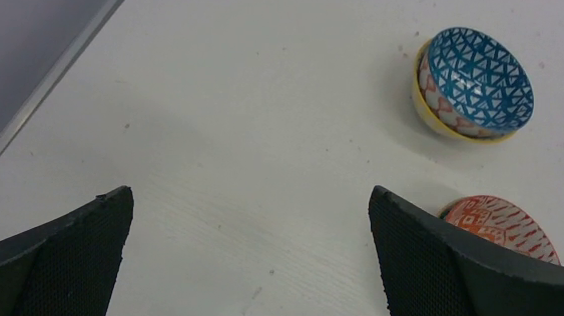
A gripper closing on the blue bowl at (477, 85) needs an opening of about 11cm.
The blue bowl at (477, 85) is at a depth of 42cm.
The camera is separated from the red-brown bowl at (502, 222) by 35cm.
